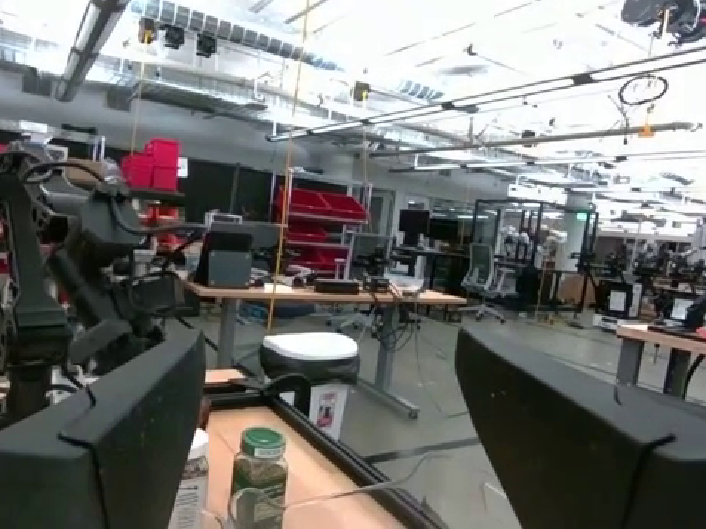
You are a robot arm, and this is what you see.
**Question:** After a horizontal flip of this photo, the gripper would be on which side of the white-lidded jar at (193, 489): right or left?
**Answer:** left

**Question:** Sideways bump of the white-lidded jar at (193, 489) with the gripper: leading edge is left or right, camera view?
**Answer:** left

